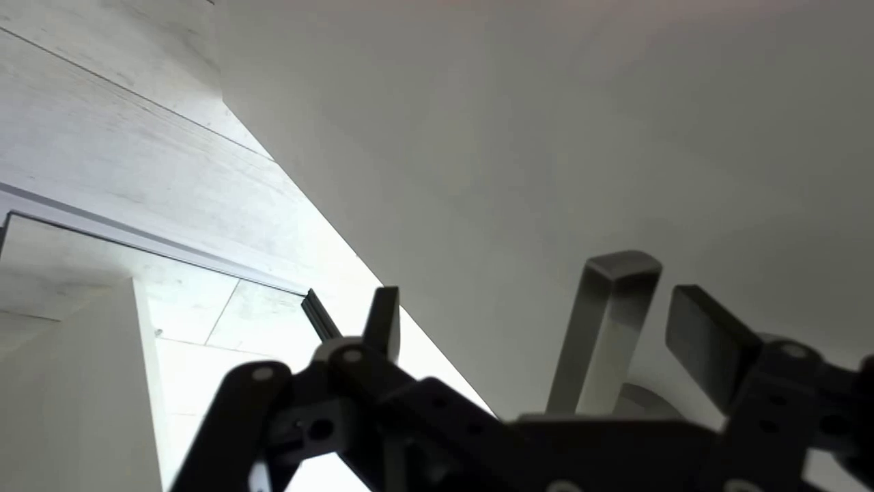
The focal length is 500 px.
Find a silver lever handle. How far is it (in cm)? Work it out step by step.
Position in the image: (608, 329)
Edges: (568, 324), (636, 346)
Size in the image = √((636 - 568)² + (346 - 324)²) = 71 px
Physical size ≈ 2.2 cm
Depth = focal length · physical size / size in the image = 500 · 2.2 / 71 = 15.5 cm
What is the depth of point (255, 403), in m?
0.10
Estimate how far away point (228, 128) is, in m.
1.03
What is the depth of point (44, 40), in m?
0.81
